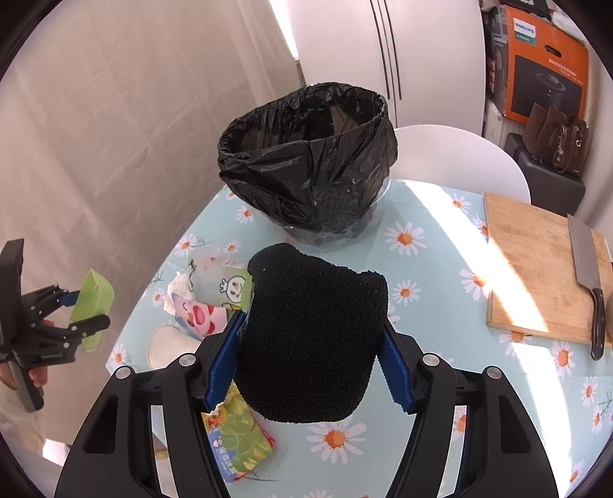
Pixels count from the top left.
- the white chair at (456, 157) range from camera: 16 inches.
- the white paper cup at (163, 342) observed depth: 10 inches.
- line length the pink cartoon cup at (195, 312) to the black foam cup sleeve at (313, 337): 10 inches.
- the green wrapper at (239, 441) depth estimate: 7 inches.
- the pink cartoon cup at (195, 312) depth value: 11 inches.
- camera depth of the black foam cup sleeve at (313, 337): 3 inches.
